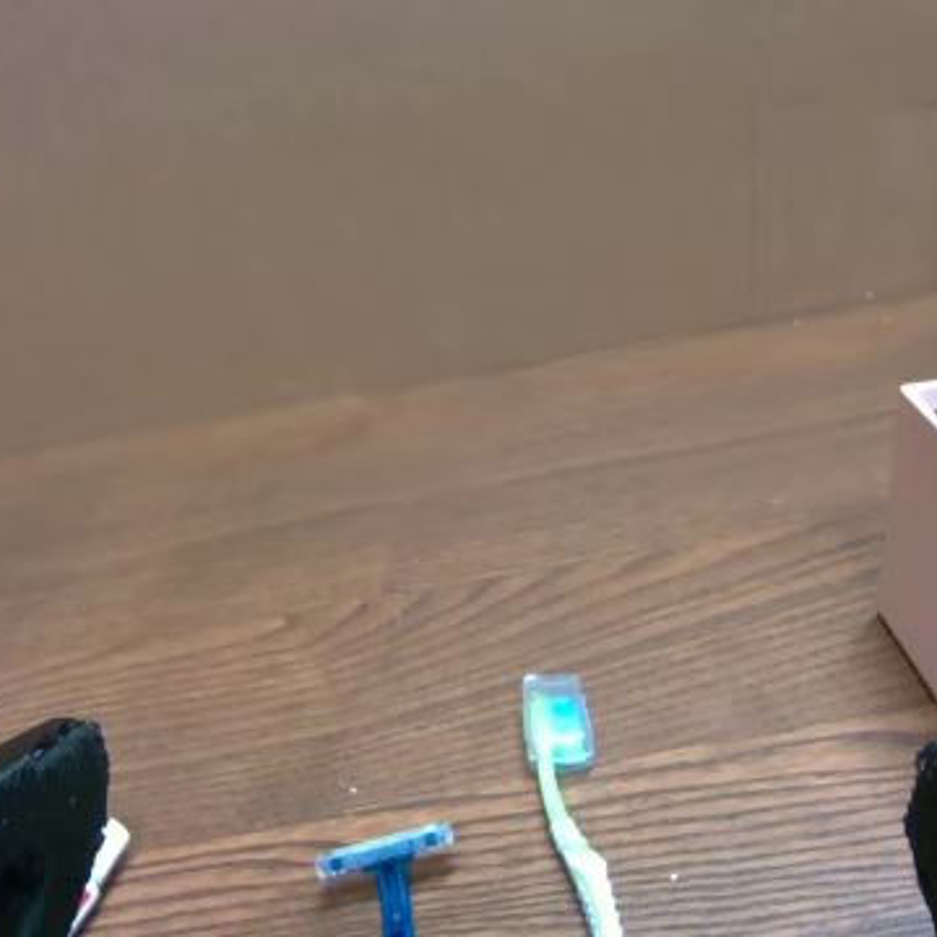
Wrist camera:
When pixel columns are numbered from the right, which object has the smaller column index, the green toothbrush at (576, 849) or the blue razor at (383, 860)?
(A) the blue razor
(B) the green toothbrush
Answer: (B)
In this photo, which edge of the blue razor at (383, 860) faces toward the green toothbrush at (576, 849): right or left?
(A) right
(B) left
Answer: (A)
